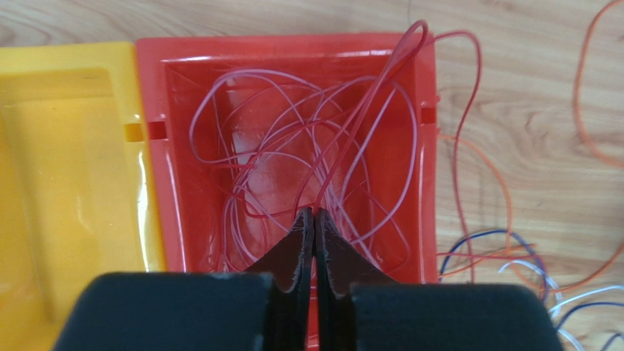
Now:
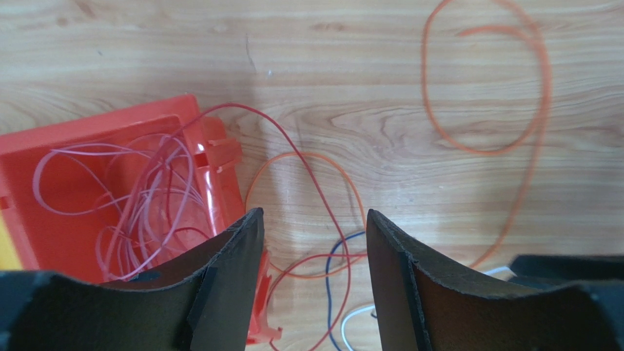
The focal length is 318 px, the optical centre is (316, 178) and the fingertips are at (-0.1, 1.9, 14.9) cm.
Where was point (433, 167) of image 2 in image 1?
[566, 173]
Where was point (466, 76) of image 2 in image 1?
[617, 83]
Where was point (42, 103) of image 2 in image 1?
[150, 24]
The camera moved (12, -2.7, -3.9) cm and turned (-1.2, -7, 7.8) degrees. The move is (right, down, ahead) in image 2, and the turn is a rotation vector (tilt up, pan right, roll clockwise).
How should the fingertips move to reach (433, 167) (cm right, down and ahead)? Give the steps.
In image 1: (566, 173)
Lens distortion: small
With the camera's turn undone = (566, 173) rotated by (1.2, 7, -7.8) degrees = (632, 125)
Disparity in x = 632 - 433 = 199 px
Pixels from centre = 632 - 316 = 316 px
Depth = (focal length * move right - pixels from centre * move ahead) / disparity = (318 * 12 - 316 * (-3.9)) / 199 = (3816 - (-1232.4)) / 199 = 5048.4 / 199 = 25.4 cm
Right of the camera = (x - centre x) * depth / focal length = (433 - 316) * 25.4 / 318 = 9.3 cm
Down from the camera = (y - centre y) * depth / focal length = (167 - 178) * 25.4 / 318 = -0.9 cm
Offset = (right, down, depth) - fingertips = (9.3, -0.9, 25.4) - (-0.1, 1.9, 14.9) = (9.4, -2.8, 10.5) cm
Would the fingertips close on that exact spot? no
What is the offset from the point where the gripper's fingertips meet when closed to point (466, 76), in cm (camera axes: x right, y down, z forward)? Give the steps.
In image 1: (617, 83)
Lens distortion: small
With the camera's turn undone = (617, 83) rotated by (1.2, 7, -7.8) degrees = (684, 13)
Disparity in x = 684 - 466 = 218 px
Pixels from centre = 684 - 316 = 368 px
Depth = (focal length * move right - pixels from centre * move ahead) / disparity = (318 * 12 - 368 * (-3.9)) / 218 = (3816 - (-1435.2)) / 218 = 5251.2 / 218 = 24.1 cm
Right of the camera = (x - centre x) * depth / focal length = (466 - 316) * 24.1 / 318 = 11.4 cm
Down from the camera = (y - centre y) * depth / focal length = (76 - 178) * 24.1 / 318 = -7.7 cm
Offset = (right, down, depth) - fingertips = (11.4, -7.7, 24.1) - (-0.1, 1.9, 14.9) = (11.5, -9.6, 9.2) cm
Would the fingertips close on that exact spot? no
